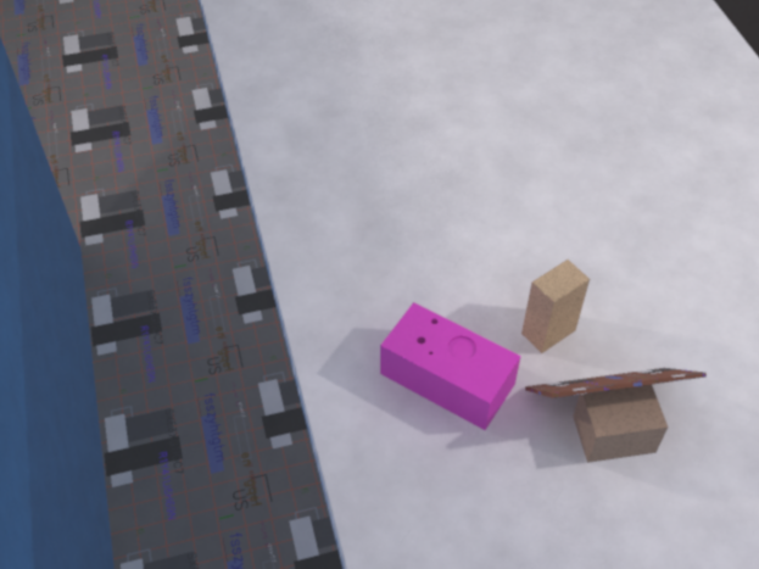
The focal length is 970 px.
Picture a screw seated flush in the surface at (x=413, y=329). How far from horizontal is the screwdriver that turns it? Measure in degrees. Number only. 90
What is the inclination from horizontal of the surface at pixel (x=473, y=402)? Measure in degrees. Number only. 89
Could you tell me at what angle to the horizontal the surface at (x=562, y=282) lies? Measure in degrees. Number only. 0
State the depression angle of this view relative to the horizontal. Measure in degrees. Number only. 52
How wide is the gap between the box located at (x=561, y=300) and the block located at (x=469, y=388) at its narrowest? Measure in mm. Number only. 50
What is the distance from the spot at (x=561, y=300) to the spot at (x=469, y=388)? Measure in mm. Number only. 132
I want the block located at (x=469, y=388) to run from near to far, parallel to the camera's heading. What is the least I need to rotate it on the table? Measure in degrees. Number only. 57
